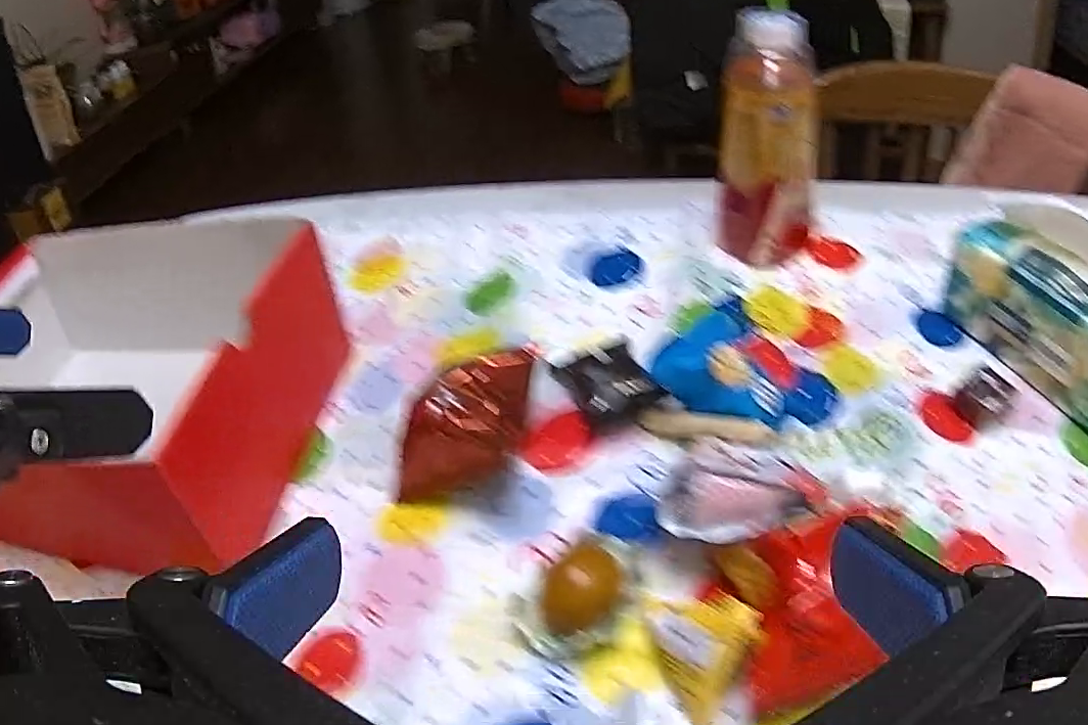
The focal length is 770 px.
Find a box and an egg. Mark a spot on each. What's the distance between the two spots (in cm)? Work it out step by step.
Box: pixel (121, 317), depth ≈ 52.7 cm
Egg: pixel (581, 594), depth ≈ 33.3 cm
Difference across the image ≈ 38.8 cm
Depth difference = 52.7 - 33.3 = 19.4 cm
Straight-line distance = √(difference across the image² + depth difference²) = √(38.8² + 19.4²) = 43.4 cm
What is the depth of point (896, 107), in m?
0.864
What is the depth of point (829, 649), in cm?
28.4
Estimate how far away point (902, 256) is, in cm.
56.7
